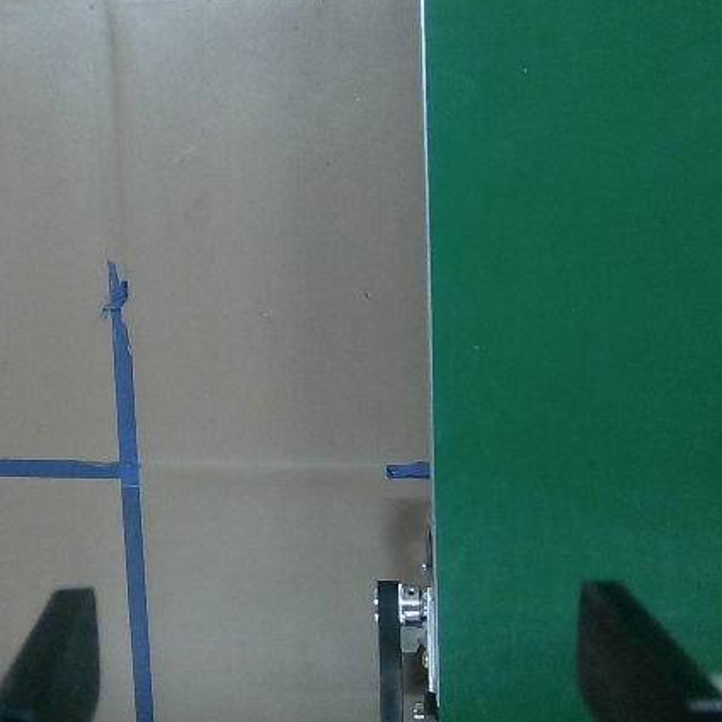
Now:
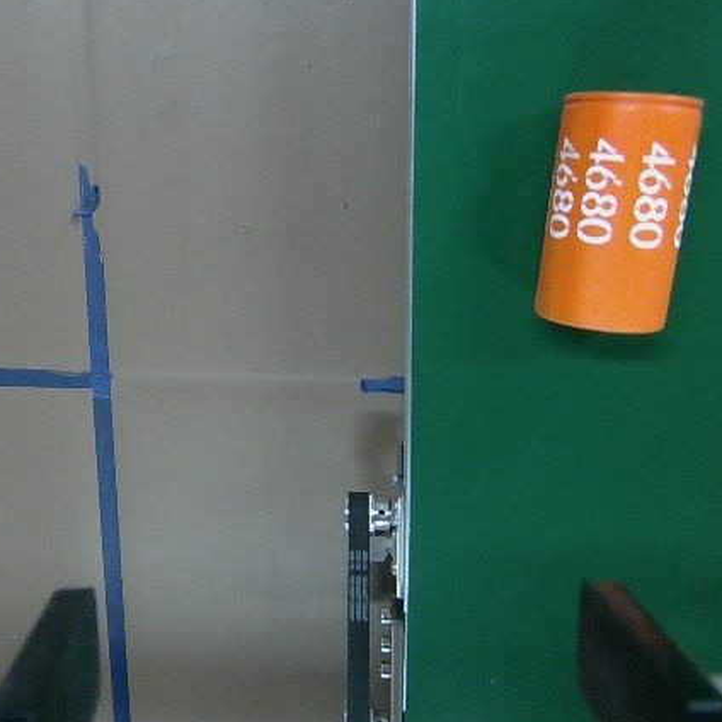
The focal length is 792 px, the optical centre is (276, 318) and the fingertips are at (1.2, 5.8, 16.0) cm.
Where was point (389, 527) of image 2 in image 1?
[419, 617]
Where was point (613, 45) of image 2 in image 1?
[617, 141]
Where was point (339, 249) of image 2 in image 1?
[361, 337]
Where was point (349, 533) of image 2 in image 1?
[379, 624]
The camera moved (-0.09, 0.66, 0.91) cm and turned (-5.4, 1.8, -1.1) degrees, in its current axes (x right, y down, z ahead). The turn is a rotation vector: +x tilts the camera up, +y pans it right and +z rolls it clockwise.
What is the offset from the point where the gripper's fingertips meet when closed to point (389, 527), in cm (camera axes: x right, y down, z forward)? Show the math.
Same point in image 1: (419, 617)
Lens distortion: small
Corrected for the turn = (419, 617) rotated by (5.4, -1.8, 1.1) degrees = (385, 535)
Disparity in y = 535 - 527 = 8 px, too small to triangulate
Depth by eye ≈ 36.2 cm
Right of the camera = (x - centre x) × depth / focal length = (389 - 276) × 36.2 / 792 = 5.2 cm
Down from the camera = (y - centre y) × depth / focal length = (527 - 318) × 36.2 / 792 = 9.6 cm
From the fingertips = (right, down, depth) - fingertips = (5.2, 9.6, 36.2) - (1.2, 5.8, 16.0) = (4.0, 3.8, 20.2) cm
Is that point where the fingertips would close? no
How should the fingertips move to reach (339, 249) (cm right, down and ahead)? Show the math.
Same point in image 1: (361, 337)
Lens distortion: small
Corrected for the turn = (361, 337) rotated by (5.4, -1.8, 1.1) degrees = (336, 264)
Disparity in y = 264 - 249 = 15 px
Pixels from centre = 264 - 318 = -54 px
Depth = (focal length × move down - pixels from centre × move ahead) / disparity = (792 × 0.66 - (-54) × 0.91) / 15 = (522.72 - (-49.14)) / 15 = 571.86 / 15 = 38.1 cm
Right of the camera = (x - centre x) × depth / focal length = (339 - 276) × 38.1 / 792 = 3.0 cm
Down from the camera = (y - centre y) × depth / focal length = (249 - 318) × 38.1 / 792 = -3.3 cm
From the fingertips = (right, down, depth) - fingertips = (3.0, -3.3, 38.1) - (1.2, 5.8, 16.0) = (1.8, -9.1, 22.1) cm
Is that point where the fingertips would close? no
